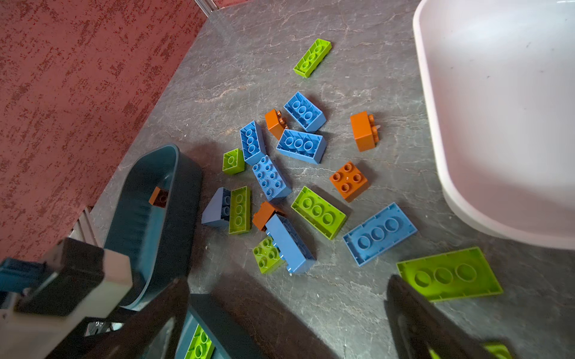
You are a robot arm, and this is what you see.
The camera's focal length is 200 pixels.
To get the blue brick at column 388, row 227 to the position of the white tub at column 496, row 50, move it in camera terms 0.120 m right, 0.173 m up and 0.010 m forward.
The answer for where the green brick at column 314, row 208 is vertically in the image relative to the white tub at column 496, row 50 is down.
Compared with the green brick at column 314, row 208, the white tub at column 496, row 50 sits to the right in the photo.
